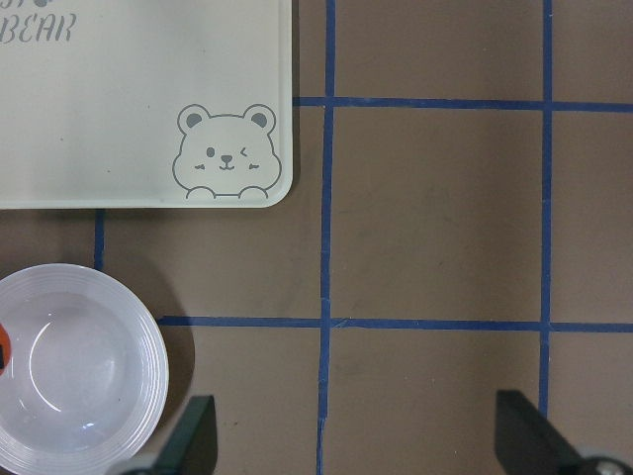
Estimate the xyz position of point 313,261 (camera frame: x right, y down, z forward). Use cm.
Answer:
(-0.6, 2.6, 50.1)

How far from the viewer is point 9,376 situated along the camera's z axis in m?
0.487

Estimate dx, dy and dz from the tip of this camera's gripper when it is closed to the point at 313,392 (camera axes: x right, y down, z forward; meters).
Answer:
(-0.018, 0.111, 0.341)

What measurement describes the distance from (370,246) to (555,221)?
0.668 feet

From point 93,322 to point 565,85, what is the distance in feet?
1.867

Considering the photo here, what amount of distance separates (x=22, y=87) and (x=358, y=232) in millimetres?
398

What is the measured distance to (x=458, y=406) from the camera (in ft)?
1.644

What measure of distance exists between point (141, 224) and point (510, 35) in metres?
0.452

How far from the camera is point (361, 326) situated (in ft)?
1.644

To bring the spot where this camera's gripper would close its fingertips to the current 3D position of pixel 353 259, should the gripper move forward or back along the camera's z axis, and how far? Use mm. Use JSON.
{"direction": "forward", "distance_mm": 341}

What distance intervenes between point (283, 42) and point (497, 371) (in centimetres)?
42.6

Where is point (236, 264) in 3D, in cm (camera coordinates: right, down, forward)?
(-8.9, 3.0, 50.1)

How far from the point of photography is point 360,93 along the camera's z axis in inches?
19.70

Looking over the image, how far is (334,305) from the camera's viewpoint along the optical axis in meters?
0.501

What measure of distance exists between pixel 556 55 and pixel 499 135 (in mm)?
107

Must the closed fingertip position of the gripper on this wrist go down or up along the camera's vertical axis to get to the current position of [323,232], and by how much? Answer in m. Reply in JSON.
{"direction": "up", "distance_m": 0.064}

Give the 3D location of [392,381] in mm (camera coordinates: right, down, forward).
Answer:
(80, 157, 501)

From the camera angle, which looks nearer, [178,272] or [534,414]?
[534,414]

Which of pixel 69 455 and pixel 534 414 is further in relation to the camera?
pixel 69 455

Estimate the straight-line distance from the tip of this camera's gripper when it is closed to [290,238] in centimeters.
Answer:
34.8

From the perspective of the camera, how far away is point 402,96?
50.1 centimetres

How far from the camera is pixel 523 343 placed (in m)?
0.501

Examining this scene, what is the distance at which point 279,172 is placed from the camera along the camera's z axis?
0.498 metres

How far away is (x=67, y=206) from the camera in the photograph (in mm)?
495

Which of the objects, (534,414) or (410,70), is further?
(410,70)
